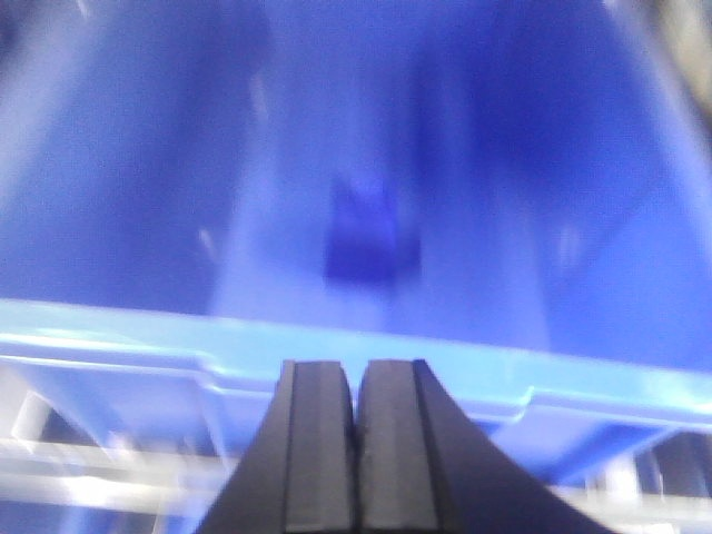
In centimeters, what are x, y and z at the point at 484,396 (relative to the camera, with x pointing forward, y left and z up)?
(21.6, -5.0, -5.8)

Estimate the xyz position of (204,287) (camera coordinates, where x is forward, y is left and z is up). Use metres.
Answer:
(0.408, 0.113, -0.029)

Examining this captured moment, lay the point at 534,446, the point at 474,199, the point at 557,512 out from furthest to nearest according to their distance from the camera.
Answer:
the point at 474,199
the point at 534,446
the point at 557,512

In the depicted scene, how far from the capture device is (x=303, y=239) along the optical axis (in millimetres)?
448

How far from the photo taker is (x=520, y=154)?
0.520 m

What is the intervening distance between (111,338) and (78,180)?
13.4 cm

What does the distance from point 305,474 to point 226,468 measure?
0.274 meters

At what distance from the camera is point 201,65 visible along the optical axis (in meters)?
0.520

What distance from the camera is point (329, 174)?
19.62 inches

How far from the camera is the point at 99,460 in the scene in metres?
0.314

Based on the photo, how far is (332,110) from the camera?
21.60 inches

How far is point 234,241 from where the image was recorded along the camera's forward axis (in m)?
0.437

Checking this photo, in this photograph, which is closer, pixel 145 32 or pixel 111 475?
pixel 111 475

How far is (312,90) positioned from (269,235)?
0.628ft

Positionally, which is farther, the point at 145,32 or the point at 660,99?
the point at 145,32

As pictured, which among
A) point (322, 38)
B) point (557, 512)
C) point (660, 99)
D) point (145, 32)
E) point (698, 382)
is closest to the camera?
point (557, 512)

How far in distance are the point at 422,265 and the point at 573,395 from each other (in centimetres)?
23.6

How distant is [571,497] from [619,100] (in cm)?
25.5

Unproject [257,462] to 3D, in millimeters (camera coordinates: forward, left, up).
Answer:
(81, 14, -31)

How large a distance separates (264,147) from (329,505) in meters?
0.459

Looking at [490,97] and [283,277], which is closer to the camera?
[283,277]

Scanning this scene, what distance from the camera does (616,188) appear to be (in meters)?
0.356

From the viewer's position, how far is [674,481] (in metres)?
0.348
